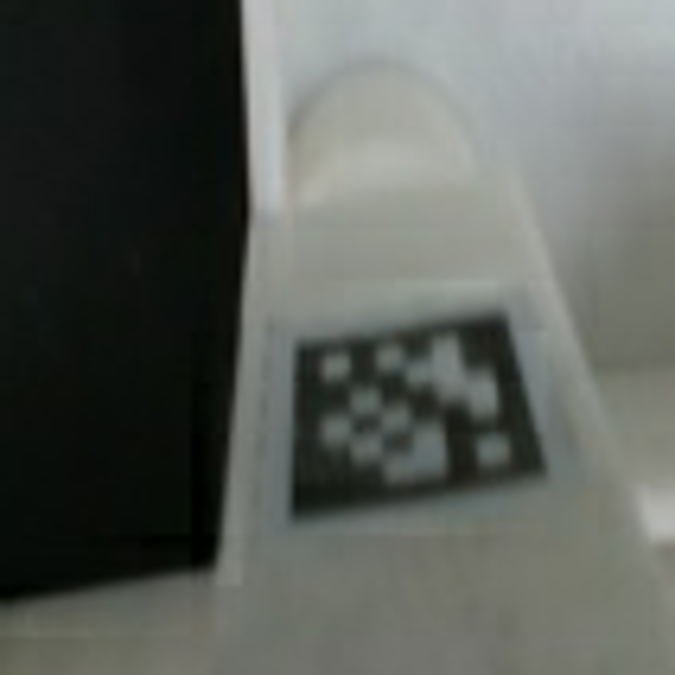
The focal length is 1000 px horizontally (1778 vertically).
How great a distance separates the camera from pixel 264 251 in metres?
0.118

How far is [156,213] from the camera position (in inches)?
5.84

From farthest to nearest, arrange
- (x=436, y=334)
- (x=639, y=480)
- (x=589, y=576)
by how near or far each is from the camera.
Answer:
1. (x=639, y=480)
2. (x=436, y=334)
3. (x=589, y=576)

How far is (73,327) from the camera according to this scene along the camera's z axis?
0.151m

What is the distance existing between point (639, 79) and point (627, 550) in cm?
8.0

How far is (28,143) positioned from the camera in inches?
5.74

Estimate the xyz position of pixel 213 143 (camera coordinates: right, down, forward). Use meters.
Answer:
(-0.018, -0.016, 0.147)

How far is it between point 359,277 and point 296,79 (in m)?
0.038

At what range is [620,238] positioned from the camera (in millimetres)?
153

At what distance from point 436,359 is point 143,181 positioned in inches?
2.44

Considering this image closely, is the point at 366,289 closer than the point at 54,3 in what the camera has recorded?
Yes

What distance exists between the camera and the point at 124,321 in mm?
151

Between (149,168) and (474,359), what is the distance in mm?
64

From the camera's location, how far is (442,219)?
121 millimetres

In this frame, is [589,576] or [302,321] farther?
[302,321]

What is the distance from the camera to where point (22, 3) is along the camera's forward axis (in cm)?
14.2

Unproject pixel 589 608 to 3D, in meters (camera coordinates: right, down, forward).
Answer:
(0.019, 0.011, 0.075)

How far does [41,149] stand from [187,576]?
42mm

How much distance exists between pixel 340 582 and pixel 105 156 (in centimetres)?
7.9

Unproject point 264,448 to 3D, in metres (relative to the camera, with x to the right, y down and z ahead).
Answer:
(-0.007, 0.006, 0.093)

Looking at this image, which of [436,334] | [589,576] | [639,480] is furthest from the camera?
[639,480]

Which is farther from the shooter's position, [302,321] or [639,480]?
[639,480]

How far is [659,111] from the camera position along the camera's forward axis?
0.489 feet
